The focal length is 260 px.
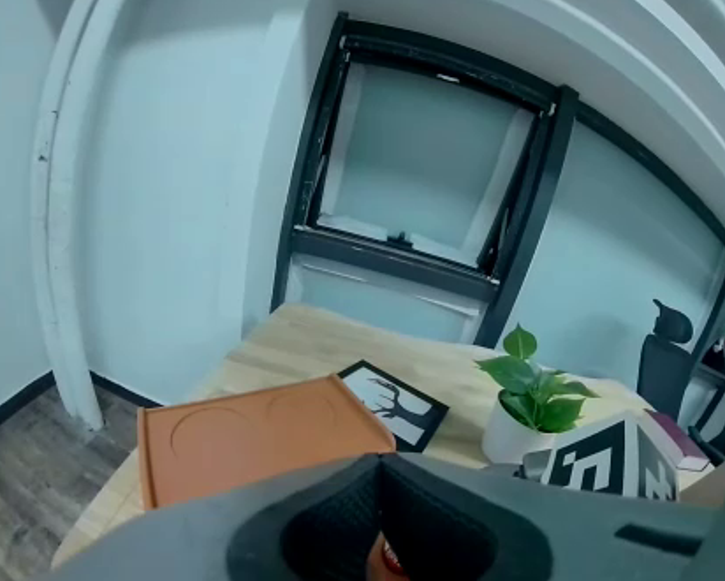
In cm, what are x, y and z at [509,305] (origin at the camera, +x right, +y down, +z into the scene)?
(60.4, 5.1, 100.6)

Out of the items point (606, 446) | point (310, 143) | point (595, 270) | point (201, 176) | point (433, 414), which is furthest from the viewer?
point (595, 270)

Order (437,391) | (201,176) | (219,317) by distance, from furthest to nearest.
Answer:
1. (219,317)
2. (201,176)
3. (437,391)

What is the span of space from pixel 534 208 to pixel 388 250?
59.4cm

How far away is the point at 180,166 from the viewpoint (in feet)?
2.409

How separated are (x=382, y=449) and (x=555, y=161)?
3.792 feet

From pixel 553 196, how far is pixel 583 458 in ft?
3.595

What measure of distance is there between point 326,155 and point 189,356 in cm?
97.6

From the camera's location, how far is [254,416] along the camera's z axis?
0.260 metres

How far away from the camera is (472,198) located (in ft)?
3.662

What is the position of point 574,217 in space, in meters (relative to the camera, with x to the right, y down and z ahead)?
(0.930, -0.352, 0.984)

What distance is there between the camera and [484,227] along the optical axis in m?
1.156

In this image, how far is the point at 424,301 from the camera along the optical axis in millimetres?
1127

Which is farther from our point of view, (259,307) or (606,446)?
(259,307)

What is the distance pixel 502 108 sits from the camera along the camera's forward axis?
95.8cm

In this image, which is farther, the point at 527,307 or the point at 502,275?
the point at 527,307

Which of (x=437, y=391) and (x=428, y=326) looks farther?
(x=428, y=326)

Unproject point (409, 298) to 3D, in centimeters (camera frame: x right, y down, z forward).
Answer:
(20.0, 3.2, 113.3)

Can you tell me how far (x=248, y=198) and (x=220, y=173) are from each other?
0.412 feet

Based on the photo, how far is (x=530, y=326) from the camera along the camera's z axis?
1139 millimetres

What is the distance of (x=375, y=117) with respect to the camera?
1041 millimetres

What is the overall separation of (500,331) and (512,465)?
0.973m

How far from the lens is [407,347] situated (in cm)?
67.1
